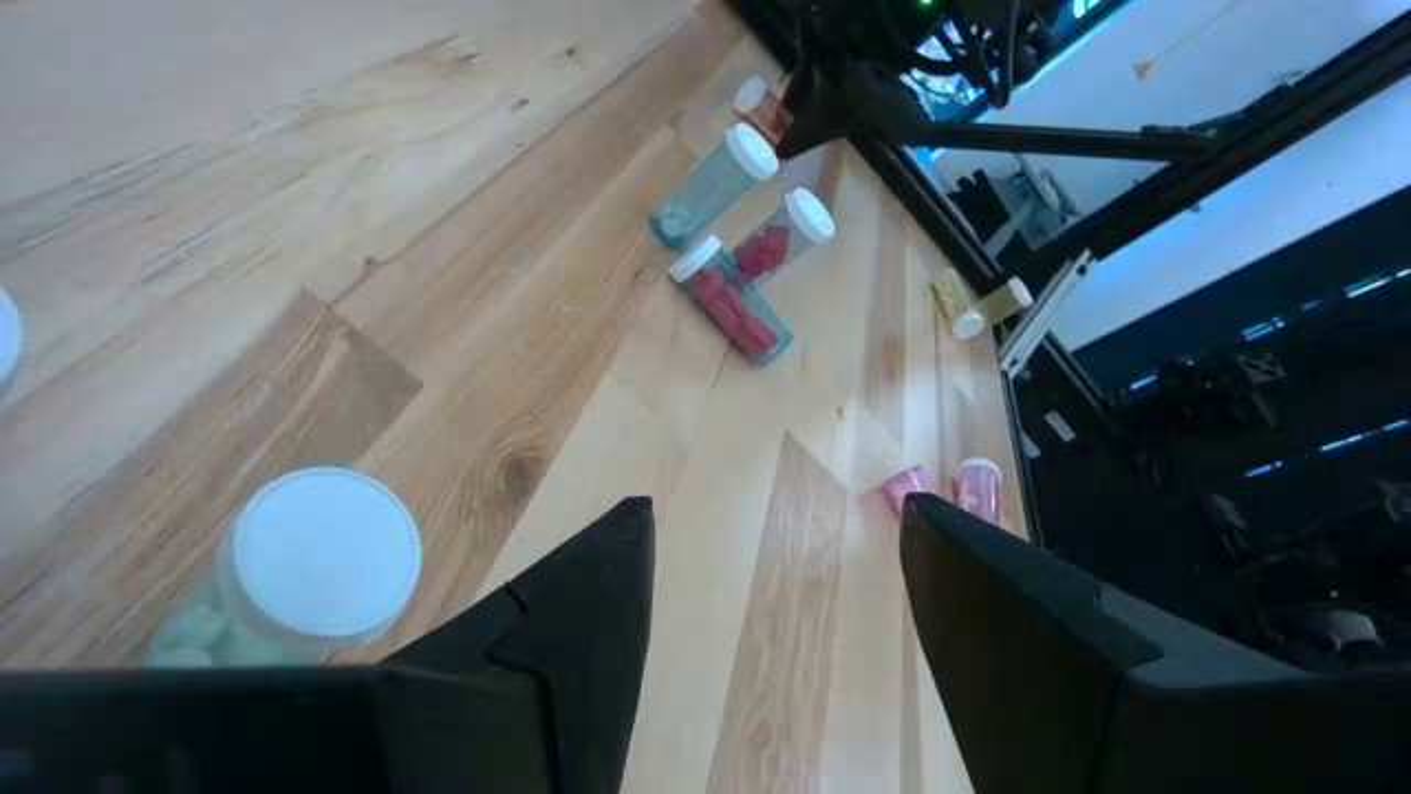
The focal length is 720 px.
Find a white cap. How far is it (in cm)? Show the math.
Position in the image: (752, 151)
Opposite edges: (729, 130), (773, 173)
Apparent size = sqrt((773 - 729)^2 + (173 - 130)^2) = 62 px
Physical size: about 2.6 cm
Depth = focal length * physical size / apparent size = 720 * 2.6 / 62 = 30.2 cm
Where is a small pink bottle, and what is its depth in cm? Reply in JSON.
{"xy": [977, 473], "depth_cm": 43.4}
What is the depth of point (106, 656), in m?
0.13
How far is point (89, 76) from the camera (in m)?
0.18
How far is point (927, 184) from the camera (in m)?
0.71
